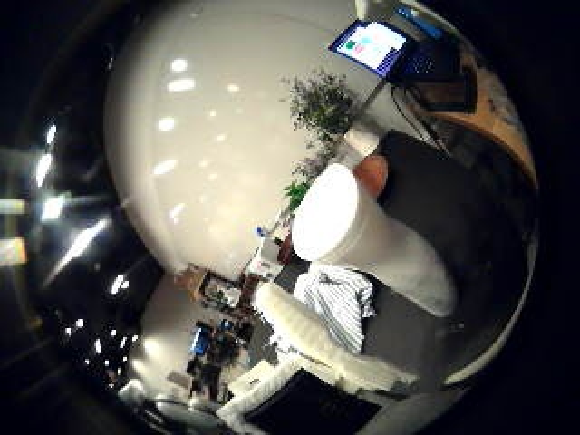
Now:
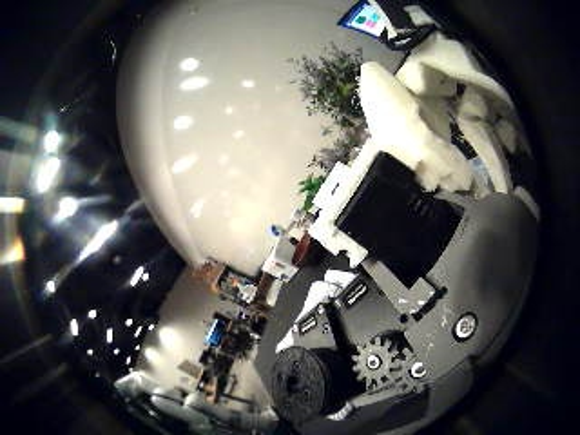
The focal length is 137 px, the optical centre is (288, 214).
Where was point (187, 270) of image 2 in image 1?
[166, 279]
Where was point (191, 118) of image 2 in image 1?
[176, 120]
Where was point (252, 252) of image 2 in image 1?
[234, 257]
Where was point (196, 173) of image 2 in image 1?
[179, 176]
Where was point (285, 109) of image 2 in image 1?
[271, 120]
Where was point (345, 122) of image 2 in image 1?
[325, 137]
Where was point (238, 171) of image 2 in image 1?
[222, 175]
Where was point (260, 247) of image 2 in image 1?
[241, 251]
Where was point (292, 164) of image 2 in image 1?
[275, 170]
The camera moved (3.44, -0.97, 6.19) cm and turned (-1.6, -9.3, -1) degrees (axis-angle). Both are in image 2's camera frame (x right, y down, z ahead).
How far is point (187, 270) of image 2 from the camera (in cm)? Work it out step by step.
In image 1: (166, 279)
Lens distortion: too large to triangulate
Estimated depth ≈ 474.9 cm
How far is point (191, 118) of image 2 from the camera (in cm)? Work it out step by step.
In image 1: (176, 120)
Lens distortion: too large to triangulate
Estimated depth ≈ 64.2 cm
